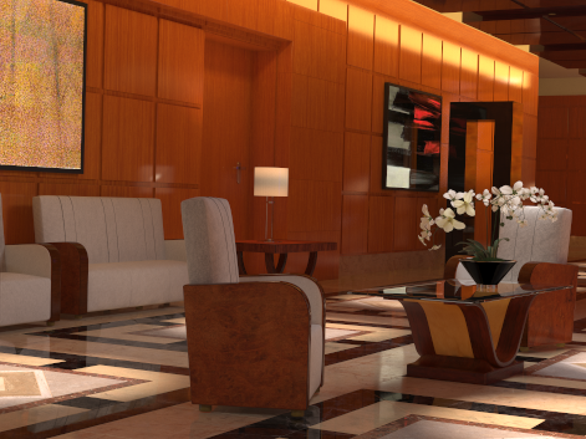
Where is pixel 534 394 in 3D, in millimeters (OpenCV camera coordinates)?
(1237, 899, 5640)

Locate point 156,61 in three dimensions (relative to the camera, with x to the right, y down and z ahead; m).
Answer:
(-1.29, -1.49, 10.42)

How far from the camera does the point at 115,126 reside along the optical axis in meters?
9.88

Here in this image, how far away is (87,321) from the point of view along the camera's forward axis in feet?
27.3

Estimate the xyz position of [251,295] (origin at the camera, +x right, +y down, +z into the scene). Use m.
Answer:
(-0.18, 0.33, 4.85)

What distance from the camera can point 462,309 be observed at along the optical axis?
5.87 metres

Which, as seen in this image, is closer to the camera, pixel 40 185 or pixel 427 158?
pixel 40 185

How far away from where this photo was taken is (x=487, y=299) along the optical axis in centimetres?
556

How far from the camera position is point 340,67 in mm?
13408

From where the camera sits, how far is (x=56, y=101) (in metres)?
9.11

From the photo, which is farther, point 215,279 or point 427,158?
point 427,158

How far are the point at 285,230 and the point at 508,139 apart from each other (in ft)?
16.8

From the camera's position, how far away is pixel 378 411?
200 inches

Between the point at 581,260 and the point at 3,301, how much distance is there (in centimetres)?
1449

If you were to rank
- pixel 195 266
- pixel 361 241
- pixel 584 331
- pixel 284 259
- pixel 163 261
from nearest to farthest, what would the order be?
pixel 195 266 → pixel 584 331 → pixel 163 261 → pixel 284 259 → pixel 361 241

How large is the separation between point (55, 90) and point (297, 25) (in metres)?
4.07

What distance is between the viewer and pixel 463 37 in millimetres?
17557

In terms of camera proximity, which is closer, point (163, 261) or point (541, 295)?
point (541, 295)

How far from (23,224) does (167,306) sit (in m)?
1.48

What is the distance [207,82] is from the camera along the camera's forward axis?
11.8 meters

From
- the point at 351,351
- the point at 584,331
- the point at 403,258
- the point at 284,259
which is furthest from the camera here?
the point at 403,258

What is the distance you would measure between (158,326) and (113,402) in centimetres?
301

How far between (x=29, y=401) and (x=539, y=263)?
143 inches
